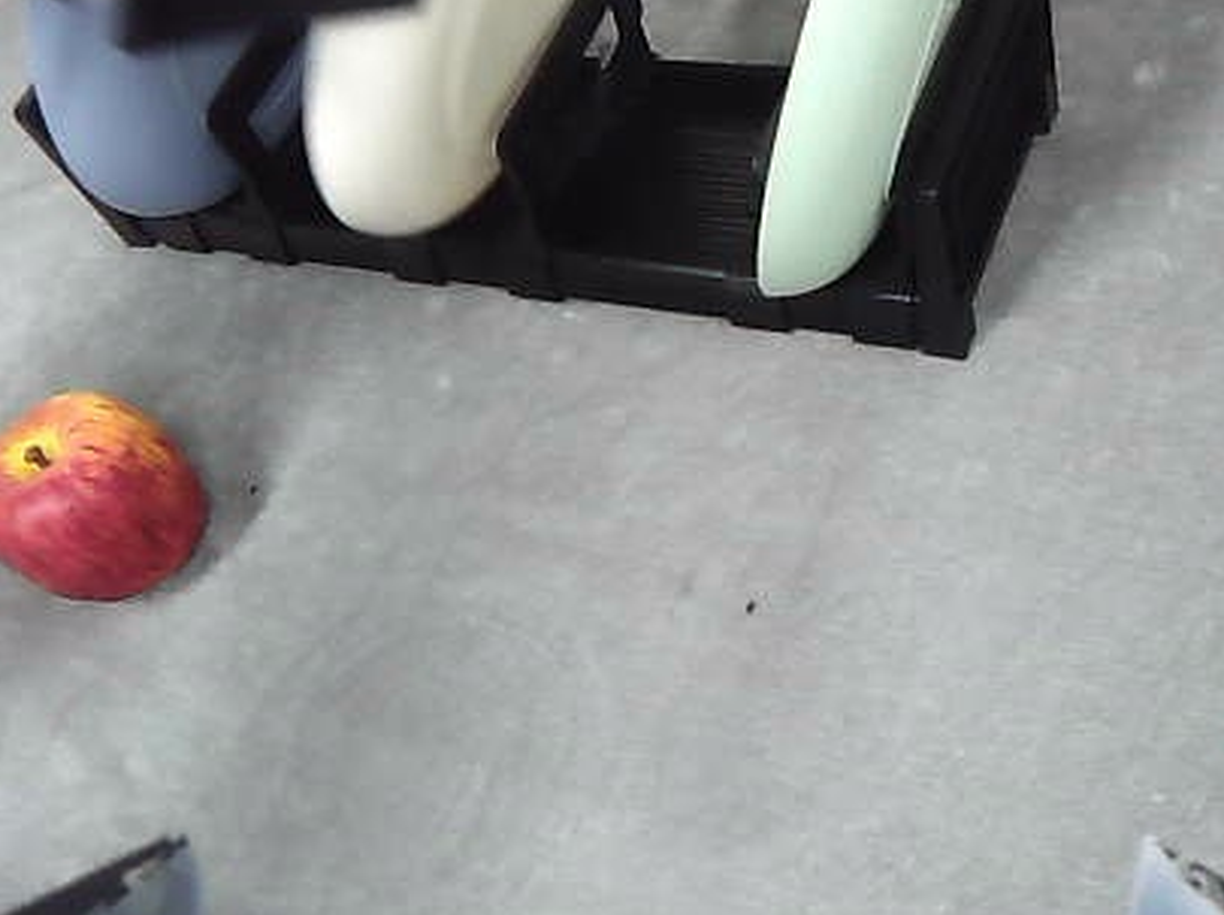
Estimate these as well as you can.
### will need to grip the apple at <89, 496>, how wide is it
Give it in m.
about 0.076 meters

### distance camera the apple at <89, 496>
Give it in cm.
about 47.4 centimeters

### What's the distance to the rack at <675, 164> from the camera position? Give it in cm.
about 54.4 centimeters

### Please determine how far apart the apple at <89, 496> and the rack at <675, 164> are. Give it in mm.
about 255 millimeters

